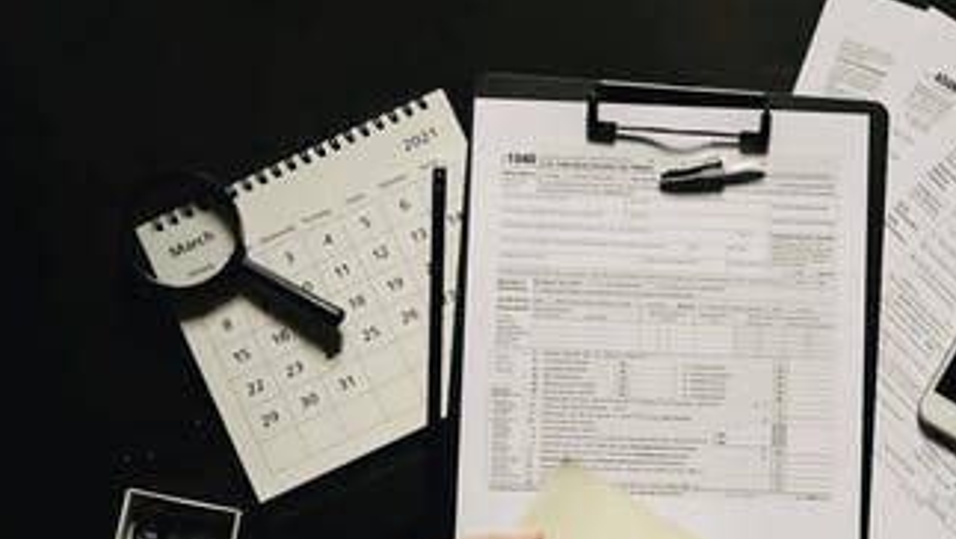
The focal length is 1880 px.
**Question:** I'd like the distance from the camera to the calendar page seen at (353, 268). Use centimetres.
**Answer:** Depth: 94.4cm.

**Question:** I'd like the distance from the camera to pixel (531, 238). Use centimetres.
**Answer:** Depth: 94.2cm.

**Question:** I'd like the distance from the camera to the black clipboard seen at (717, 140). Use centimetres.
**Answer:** Depth: 94.7cm.

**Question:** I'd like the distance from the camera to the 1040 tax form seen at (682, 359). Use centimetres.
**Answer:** Depth: 94.4cm.

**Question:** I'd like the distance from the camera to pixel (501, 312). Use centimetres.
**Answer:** Depth: 94.0cm.

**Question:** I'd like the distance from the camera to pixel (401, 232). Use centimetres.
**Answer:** Depth: 94.8cm.

